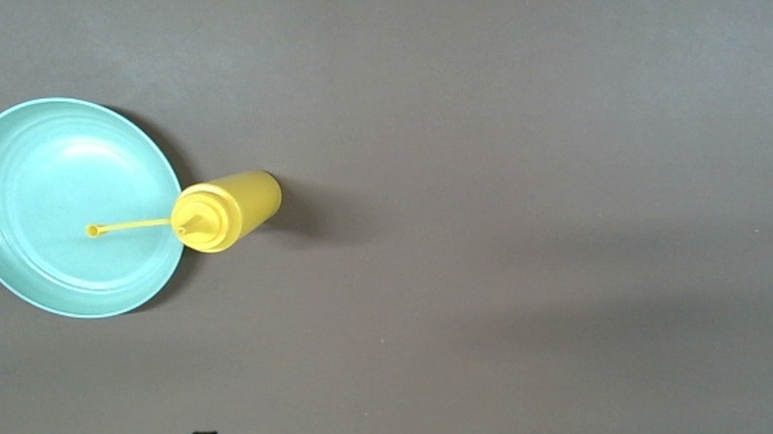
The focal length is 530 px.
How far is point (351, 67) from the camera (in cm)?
47.0
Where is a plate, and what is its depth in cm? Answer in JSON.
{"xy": [62, 166], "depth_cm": 48.1}
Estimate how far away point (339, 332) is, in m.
0.527
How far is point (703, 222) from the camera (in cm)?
50.7
